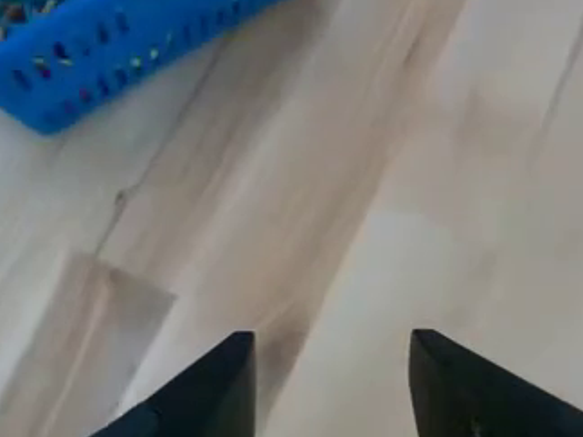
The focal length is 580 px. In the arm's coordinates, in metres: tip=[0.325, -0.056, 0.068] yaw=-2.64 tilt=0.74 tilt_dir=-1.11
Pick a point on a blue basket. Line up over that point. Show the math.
Blue basket: pixel (71, 60)
Going straight down, the gripper lands at: (309, 411)
Offset right in the picture ≈ -0.075 m
Offset up in the picture ≈ 0.100 m
Picture right, in the arm's axes = (cos(yaw), sin(yaw)) = (cos(-2.64), sin(-2.64)) = (-0.877, -0.481)
Picture up, in the arm's axes = (-sin(yaw), cos(yaw)) = (0.481, -0.877)
Move = offset right × picture right + offset up × picture up = -0.075 × (-0.877, -0.481) + 0.100 × (0.481, -0.877) = (0.114, -0.052) m
Goal = tip + move = (0.325, -0.056) + (0.114, -0.052) = (0.439, -0.108) m
Distance to move = √(0.114² + (-0.052)²) = 0.125 m
Lined up already (within 0.02 m)? 0.125 ≥ 0.02, so no
